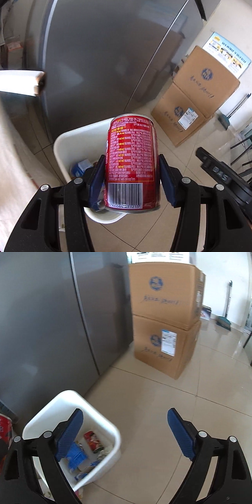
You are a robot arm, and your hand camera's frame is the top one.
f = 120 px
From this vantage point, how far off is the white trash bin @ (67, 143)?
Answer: The white trash bin @ (67, 143) sits 26.1 centimetres from the camera.
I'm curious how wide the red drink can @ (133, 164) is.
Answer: The red drink can @ (133, 164) is approximately 4.7 centimetres in width.
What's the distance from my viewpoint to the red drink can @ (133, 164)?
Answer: The camera sees the red drink can @ (133, 164) at a depth of 8.7 centimetres.
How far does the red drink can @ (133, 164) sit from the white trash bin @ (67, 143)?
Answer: Measured in 3D, the distance from the white trash bin @ (67, 143) to the red drink can @ (133, 164) is 23.6 centimetres.
